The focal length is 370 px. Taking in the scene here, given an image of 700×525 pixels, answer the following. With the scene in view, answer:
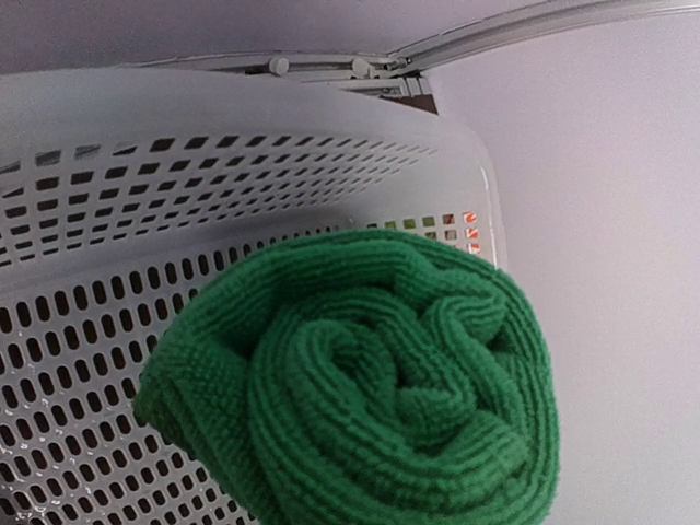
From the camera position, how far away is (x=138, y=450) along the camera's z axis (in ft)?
0.49

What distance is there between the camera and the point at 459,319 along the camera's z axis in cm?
7.3

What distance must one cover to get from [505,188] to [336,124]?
34.8cm

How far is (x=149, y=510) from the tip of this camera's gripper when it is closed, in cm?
14.6

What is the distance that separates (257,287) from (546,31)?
422 millimetres

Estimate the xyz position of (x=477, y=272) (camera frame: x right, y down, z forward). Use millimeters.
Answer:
(27, 0, 81)

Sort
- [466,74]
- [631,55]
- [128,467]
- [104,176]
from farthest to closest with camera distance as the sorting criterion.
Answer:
[466,74] > [631,55] > [128,467] > [104,176]

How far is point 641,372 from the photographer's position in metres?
0.39

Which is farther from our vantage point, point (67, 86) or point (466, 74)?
point (466, 74)

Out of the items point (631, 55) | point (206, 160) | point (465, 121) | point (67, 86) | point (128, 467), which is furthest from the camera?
point (465, 121)

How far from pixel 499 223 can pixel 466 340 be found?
0.19m

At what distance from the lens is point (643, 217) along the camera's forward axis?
0.33 metres

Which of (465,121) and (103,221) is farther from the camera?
(465,121)

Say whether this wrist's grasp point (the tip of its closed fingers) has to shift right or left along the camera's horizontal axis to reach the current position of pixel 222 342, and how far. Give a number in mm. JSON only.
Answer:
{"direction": "left", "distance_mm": 29}

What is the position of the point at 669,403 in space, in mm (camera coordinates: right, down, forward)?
(441, 184, 373)

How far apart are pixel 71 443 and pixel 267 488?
0.14 metres

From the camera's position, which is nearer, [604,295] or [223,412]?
[223,412]

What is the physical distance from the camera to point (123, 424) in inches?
5.68

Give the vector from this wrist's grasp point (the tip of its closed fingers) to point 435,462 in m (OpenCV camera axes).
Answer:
(0.012, -0.021, -0.037)

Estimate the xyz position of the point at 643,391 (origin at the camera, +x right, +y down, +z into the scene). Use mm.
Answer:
(400, 165, 394)

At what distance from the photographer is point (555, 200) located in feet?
1.27

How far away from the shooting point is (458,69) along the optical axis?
1.270 ft

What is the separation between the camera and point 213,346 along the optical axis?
2.70 inches

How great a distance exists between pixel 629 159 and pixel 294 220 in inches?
14.14

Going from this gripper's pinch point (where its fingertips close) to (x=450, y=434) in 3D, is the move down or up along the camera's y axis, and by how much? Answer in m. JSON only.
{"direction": "up", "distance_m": 0.024}

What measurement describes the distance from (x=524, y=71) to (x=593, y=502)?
727mm

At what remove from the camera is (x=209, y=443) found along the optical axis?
62 mm
